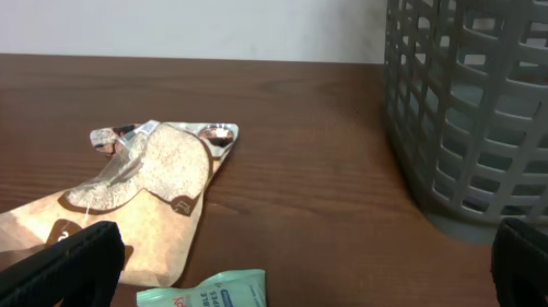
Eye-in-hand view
Query: my fingertips and the cream snack pouch at <142, 195>, less than 6 inches apart? (yes/no)
Result: no
Query: Along the viewing direction, how far away is the teal wipes packet at <230, 293>?
Result: ~8.9 inches
Query: What's the image-vertical offset of the teal wipes packet at <230, 293> from the gripper's line in the wrist camera?
Result: down by 5.0 inches
Query: To center the gripper on the teal wipes packet at <230, 293>, go left or right?
Result: left
